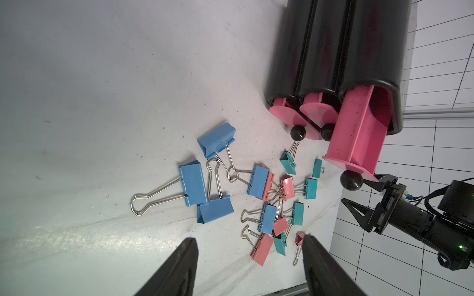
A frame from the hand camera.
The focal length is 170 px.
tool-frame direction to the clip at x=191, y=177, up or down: Down.
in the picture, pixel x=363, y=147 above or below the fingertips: Above.
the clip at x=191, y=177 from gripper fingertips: 5.1 inches.
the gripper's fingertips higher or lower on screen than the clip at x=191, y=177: Lower.
